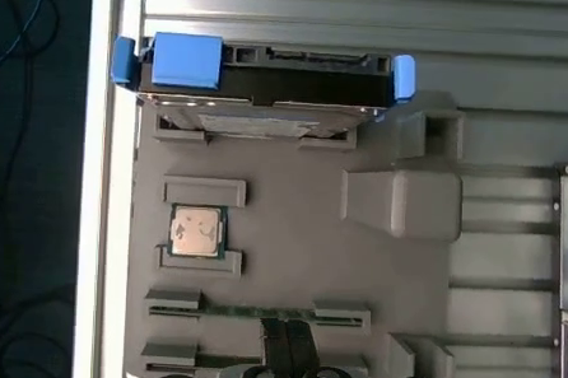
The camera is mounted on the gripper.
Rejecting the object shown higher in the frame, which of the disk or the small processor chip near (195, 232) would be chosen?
the small processor chip
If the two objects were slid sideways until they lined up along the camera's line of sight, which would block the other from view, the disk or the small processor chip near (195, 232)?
the disk
